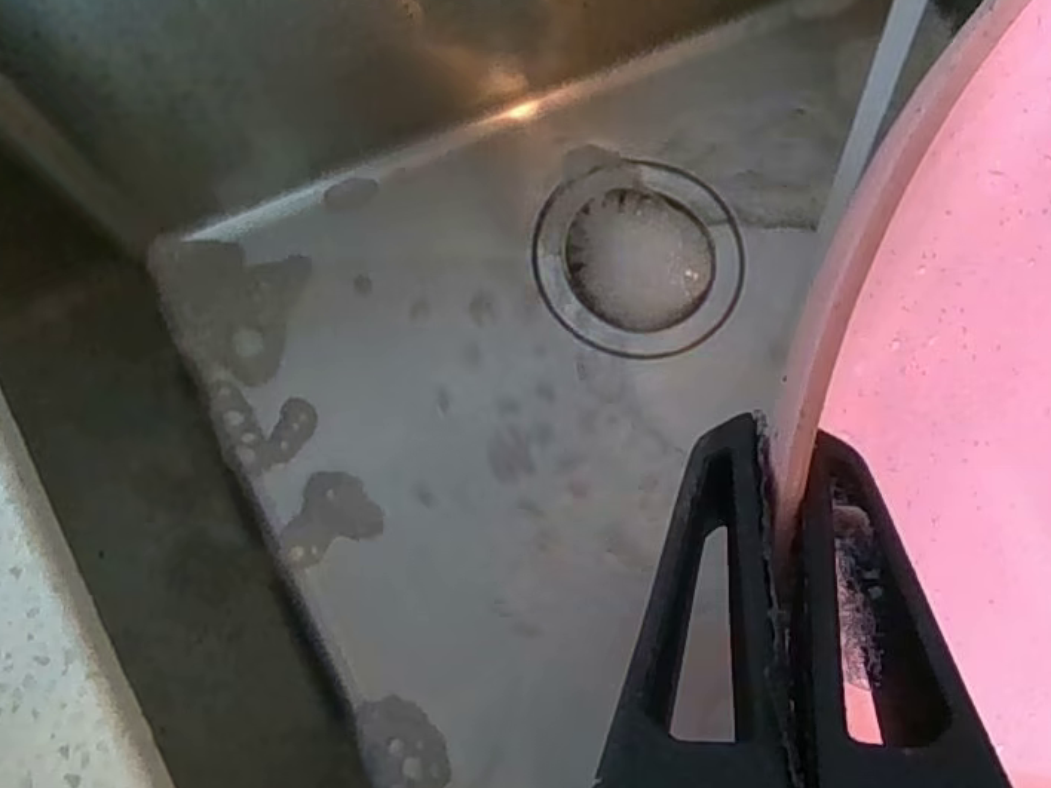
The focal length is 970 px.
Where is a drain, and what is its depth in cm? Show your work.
Position in the image: (639, 235)
Edges: (535, 240), (741, 278)
Size in the image = sqrt((741 - 535)^2 + (278 - 240)^2) = 209 px
Physical size ≈ 11.7 cm
Distance = focal length * physical size / size in the image = 970 * 11.7 / 209 = 54.3 cm
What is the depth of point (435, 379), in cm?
50.8
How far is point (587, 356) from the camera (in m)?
0.523
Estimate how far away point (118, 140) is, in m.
0.430
